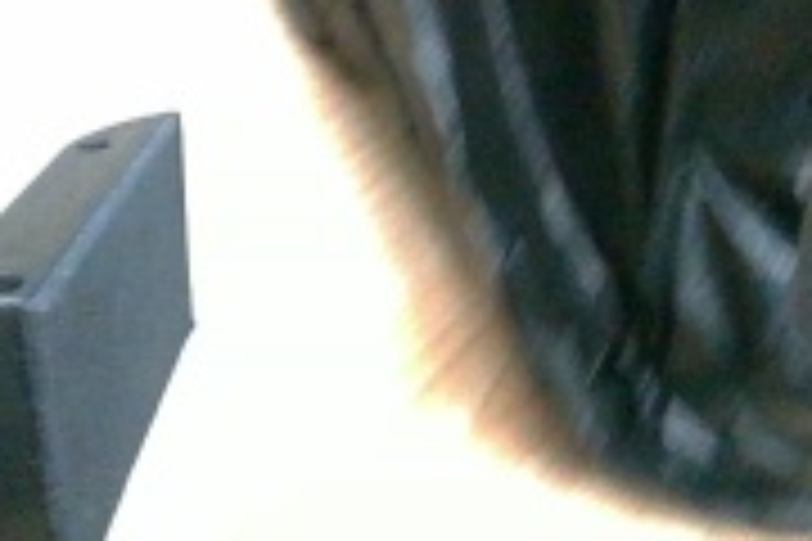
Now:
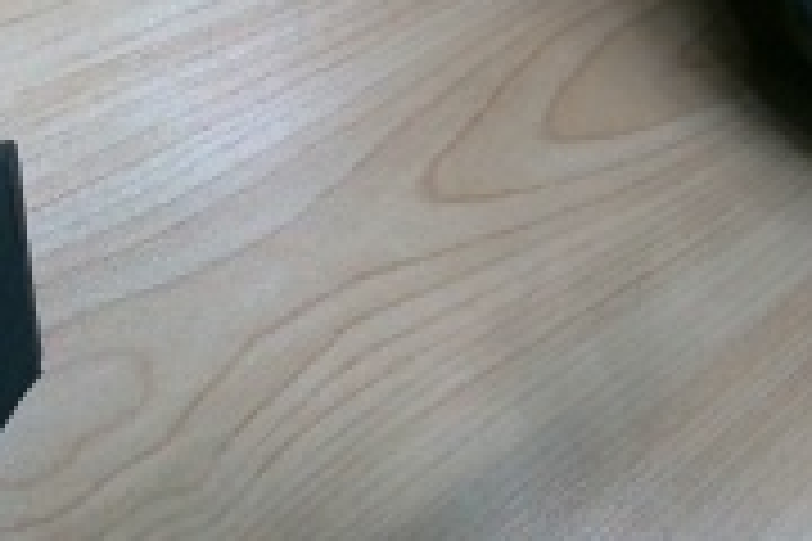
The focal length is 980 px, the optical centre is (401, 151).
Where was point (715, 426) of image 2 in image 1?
out of view
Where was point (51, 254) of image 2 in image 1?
out of view
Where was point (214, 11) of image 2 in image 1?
out of view
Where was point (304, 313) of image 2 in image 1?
out of view
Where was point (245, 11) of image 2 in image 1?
hidden
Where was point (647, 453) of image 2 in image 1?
out of view
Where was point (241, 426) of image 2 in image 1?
out of view
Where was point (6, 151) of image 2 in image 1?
on the gripper
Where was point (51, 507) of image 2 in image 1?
out of view
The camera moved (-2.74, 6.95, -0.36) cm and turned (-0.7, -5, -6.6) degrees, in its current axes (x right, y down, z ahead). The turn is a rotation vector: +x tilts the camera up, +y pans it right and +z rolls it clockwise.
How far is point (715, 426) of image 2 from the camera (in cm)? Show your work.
Match in image 1: out of view, so can't triangulate
Depth by eye ≈ 15.4 cm
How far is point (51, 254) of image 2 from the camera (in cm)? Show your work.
Match in image 1: out of view, so can't triangulate
Depth by eye ≈ 13.6 cm
